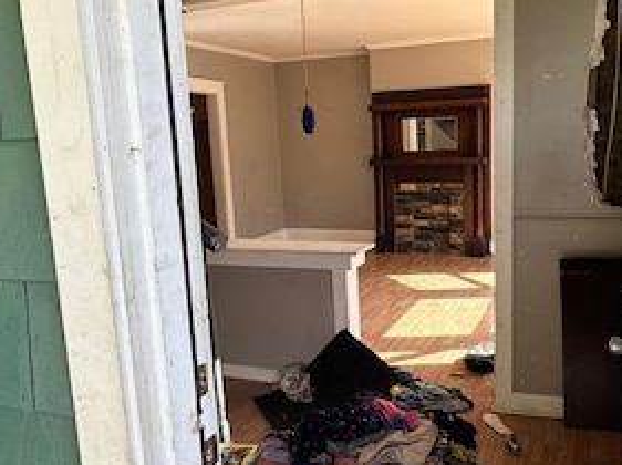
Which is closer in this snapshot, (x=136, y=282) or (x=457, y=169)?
(x=136, y=282)

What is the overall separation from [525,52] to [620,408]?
5.81 ft

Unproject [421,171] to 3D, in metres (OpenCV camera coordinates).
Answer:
(1.44, -0.76, 7.49)

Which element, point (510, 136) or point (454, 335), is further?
point (454, 335)

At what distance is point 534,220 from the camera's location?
2.88 meters

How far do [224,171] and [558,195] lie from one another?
5.02 metres

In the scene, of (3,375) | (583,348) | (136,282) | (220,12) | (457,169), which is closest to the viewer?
(136,282)

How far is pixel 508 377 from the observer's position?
9.91ft

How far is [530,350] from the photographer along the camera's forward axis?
9.73ft

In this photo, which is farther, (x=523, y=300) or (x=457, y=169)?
(x=457, y=169)

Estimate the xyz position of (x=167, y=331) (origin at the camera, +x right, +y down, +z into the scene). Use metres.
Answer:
(-0.20, 0.14, 0.89)

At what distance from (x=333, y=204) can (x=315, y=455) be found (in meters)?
5.68

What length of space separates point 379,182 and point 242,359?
4.46 m

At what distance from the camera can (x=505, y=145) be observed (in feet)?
9.40

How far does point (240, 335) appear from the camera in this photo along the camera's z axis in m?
3.70

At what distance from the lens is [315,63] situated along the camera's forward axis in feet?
26.0

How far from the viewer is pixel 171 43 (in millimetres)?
906

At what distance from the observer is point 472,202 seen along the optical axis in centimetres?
729

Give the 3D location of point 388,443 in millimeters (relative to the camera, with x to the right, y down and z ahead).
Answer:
(361, 948, 2654)

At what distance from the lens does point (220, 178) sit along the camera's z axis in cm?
729

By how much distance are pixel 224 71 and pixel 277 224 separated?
2144 millimetres

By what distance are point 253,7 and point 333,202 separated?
11.4 ft

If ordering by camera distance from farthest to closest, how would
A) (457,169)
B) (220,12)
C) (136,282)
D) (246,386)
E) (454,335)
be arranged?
(457,169) > (220,12) > (454,335) > (246,386) > (136,282)
